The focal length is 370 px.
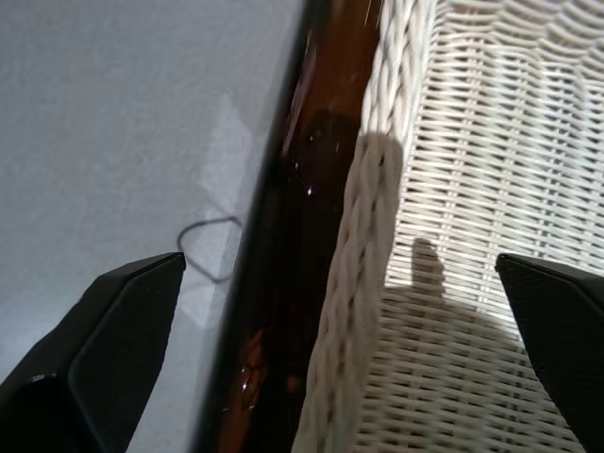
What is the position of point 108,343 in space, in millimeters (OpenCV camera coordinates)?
(-36, 22, 69)

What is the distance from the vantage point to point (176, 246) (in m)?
0.232

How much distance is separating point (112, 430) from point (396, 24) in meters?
0.146

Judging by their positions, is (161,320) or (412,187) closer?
(161,320)

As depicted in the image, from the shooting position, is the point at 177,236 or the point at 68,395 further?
the point at 177,236

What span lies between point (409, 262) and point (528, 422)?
9.0 cm

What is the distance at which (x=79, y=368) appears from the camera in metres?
0.061

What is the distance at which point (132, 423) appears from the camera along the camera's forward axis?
0.078m

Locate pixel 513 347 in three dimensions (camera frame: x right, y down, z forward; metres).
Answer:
(0.101, 0.055, 0.172)

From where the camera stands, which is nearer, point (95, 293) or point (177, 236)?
point (95, 293)

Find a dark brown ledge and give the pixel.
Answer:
(284, 284)

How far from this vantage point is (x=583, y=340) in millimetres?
72

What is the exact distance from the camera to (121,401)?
73 mm

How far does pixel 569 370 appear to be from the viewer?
2.99 inches

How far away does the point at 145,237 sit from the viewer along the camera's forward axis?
233mm

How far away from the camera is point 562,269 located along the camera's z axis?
0.271ft

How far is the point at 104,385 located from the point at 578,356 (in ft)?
0.303

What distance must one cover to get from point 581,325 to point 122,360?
0.302ft
